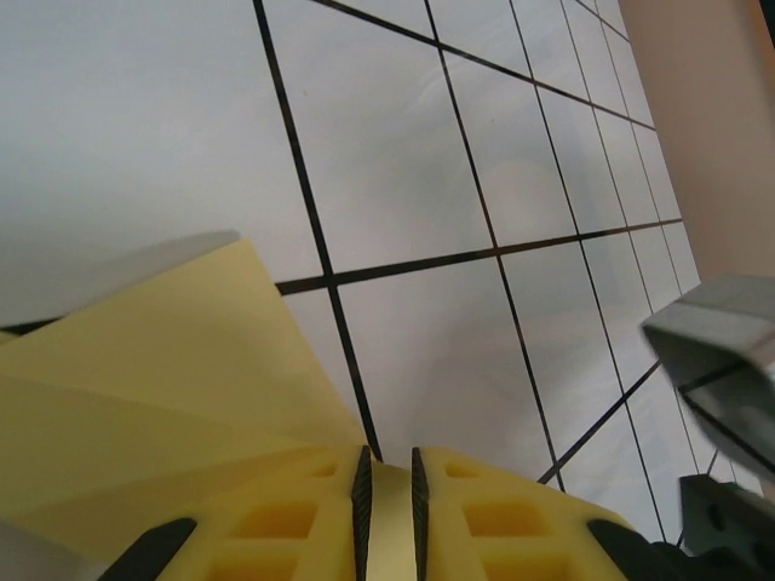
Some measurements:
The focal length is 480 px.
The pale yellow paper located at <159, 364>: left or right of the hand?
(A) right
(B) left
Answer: B
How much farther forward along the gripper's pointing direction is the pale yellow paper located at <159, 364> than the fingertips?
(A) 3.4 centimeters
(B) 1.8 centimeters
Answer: B
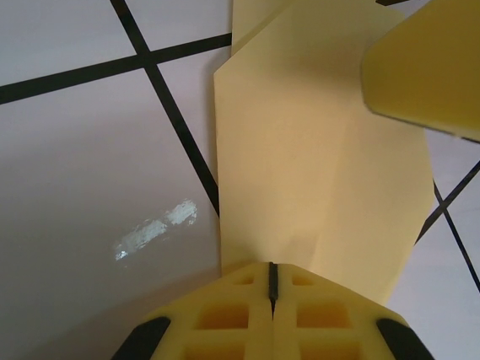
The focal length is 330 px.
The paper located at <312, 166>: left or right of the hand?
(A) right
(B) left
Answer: A
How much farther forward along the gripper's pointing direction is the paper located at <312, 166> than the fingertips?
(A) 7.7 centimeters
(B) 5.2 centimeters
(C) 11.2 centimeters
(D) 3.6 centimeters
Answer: D
